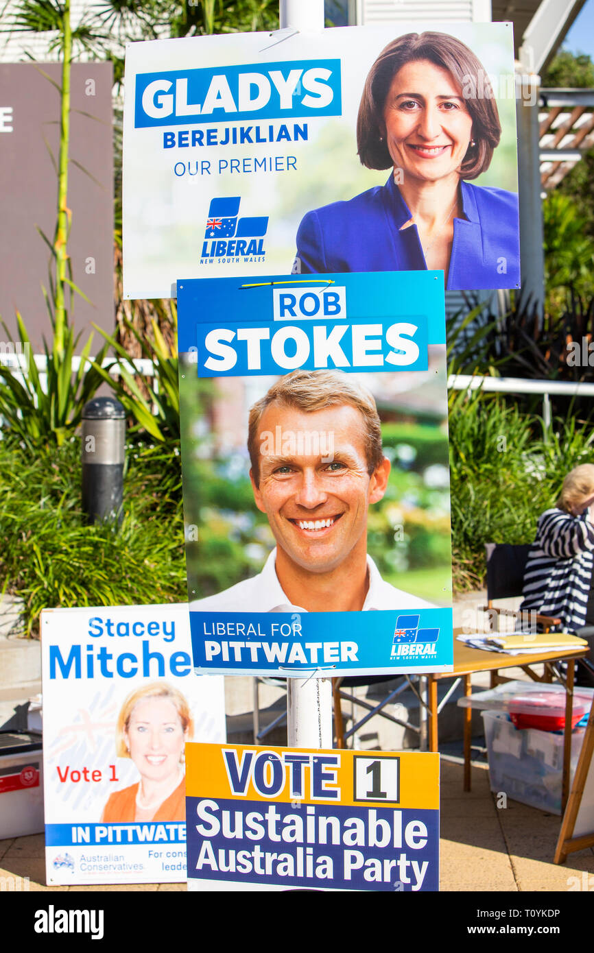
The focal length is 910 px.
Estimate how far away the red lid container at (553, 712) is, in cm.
444.1
